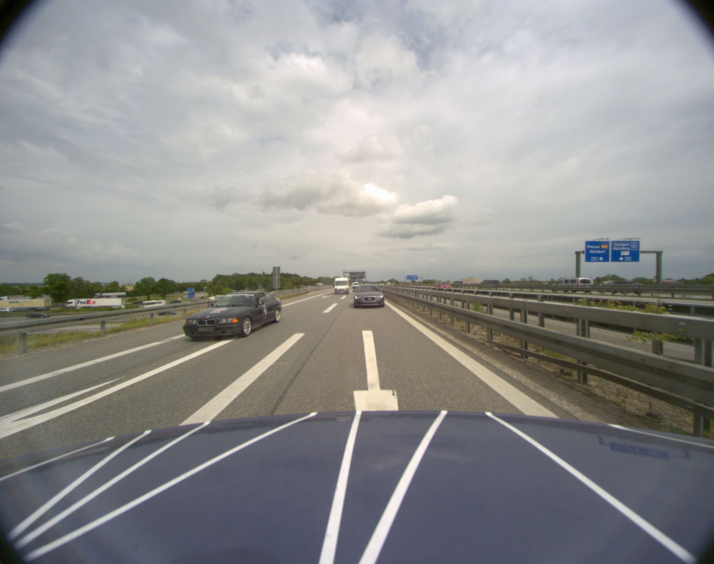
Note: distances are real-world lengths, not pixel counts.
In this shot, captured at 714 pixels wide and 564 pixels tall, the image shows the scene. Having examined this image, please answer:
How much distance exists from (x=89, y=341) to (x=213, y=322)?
18.4 feet

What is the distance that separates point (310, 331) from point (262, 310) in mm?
1805

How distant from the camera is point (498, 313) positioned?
5575 millimetres

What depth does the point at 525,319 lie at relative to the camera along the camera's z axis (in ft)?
15.5

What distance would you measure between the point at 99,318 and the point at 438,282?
142 ft

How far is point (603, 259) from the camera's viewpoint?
1825 inches

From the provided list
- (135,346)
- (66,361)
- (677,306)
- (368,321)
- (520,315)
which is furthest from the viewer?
(677,306)

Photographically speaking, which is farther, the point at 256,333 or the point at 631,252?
the point at 631,252

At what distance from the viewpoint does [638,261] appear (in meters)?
46.4

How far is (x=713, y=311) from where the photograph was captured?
1174cm

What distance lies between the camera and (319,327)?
9.71m

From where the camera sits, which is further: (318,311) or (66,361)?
(318,311)

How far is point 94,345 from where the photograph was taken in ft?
25.3

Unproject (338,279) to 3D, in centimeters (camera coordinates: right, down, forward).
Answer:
(-277, -37, 3696)

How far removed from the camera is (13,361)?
20.7ft

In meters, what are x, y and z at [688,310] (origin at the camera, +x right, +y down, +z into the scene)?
(16.47, 1.43, 12.42)

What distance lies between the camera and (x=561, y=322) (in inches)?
153

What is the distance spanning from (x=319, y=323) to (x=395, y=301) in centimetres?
1240

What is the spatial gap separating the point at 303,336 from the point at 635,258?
216 ft

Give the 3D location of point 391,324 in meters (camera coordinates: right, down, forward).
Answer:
(1.38, 1.70, 10.02)

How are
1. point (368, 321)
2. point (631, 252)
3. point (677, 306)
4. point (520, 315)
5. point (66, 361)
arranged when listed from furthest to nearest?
point (631, 252), point (677, 306), point (368, 321), point (66, 361), point (520, 315)

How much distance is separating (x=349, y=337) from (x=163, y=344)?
549 cm

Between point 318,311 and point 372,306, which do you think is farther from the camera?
point 372,306
